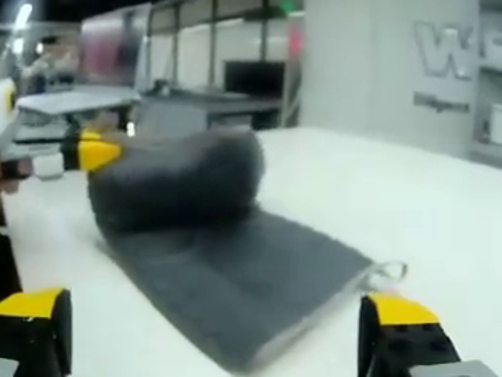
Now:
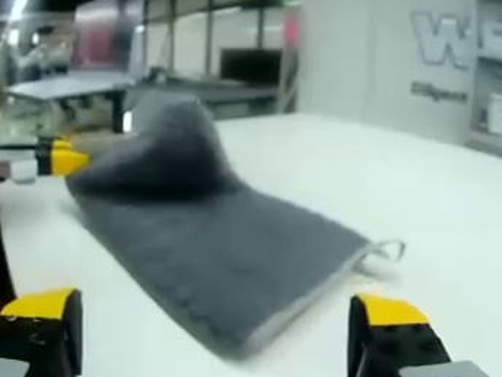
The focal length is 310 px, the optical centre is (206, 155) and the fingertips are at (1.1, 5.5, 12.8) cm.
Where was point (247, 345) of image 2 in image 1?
[254, 362]
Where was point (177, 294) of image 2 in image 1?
[188, 312]
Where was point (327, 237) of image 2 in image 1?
[331, 256]
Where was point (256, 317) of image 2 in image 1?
[263, 334]
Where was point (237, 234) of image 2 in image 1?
[244, 253]
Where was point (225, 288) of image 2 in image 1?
[234, 306]
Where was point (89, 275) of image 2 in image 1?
[100, 289]
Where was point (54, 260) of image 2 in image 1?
[67, 275]
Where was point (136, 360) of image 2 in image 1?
[149, 374]
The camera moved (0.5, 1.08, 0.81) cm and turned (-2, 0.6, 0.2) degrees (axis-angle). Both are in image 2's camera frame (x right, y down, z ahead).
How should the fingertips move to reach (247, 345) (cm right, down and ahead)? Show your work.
Same point in image 1: (254, 362)
Lens distortion: too large to triangulate
Estimated depth ≈ 16.5 cm
Right of the camera ≈ 2.5 cm
Down from the camera ≈ 11.8 cm
Offset = (right, down, depth) - fingertips = (2.5, 11.8, 16.5) - (1.1, 5.5, 12.8) = (1.4, 6.3, 3.7) cm
Between the fingers? no
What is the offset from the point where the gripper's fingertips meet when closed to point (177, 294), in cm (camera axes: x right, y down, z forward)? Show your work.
Same point in image 1: (188, 312)
Lens distortion: too large to triangulate
Estimated depth ≈ 20.9 cm
Right of the camera ≈ -2.2 cm
Down from the camera ≈ 10.1 cm
Offset = (right, down, depth) - fingertips = (-2.2, 10.1, 20.9) - (1.1, 5.5, 12.8) = (-3.3, 4.6, 8.1) cm
Between the fingers? no
